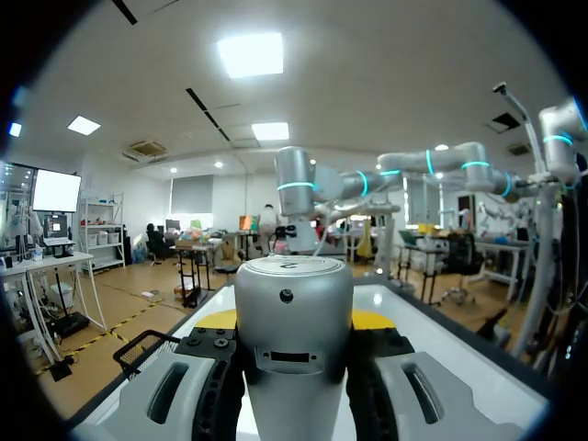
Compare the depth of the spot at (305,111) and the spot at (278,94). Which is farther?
spot at (305,111)
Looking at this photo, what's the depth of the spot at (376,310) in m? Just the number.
0.47
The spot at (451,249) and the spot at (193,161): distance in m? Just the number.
5.30
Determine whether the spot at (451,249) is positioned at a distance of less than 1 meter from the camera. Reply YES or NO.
NO
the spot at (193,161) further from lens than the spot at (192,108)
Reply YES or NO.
YES
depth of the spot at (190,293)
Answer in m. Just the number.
2.09
